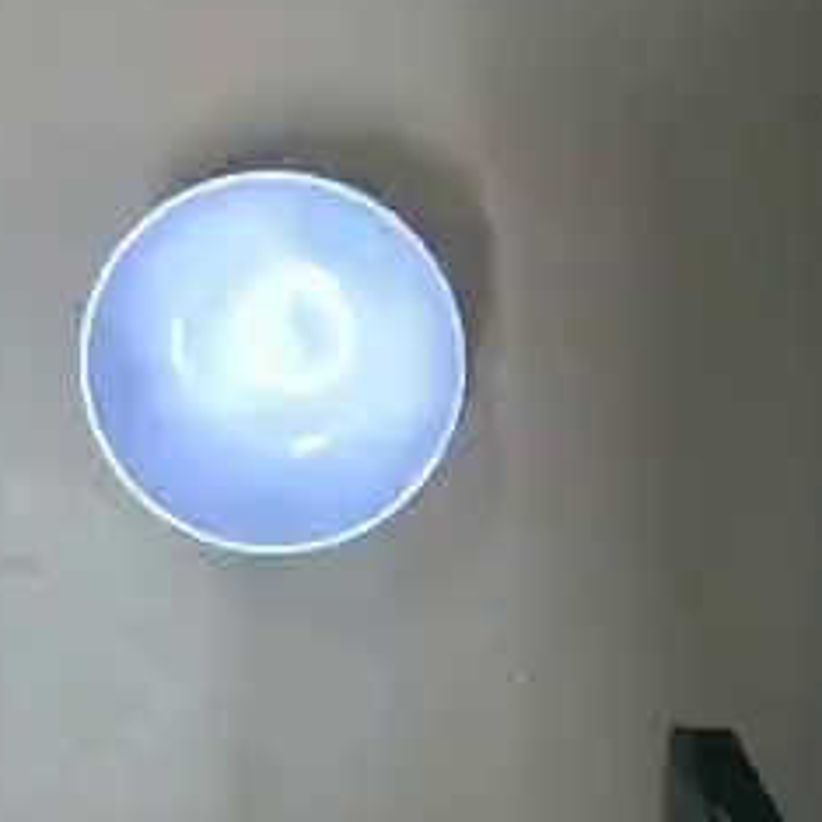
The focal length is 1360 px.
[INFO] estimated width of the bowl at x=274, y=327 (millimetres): 138
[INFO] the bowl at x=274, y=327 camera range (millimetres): 521
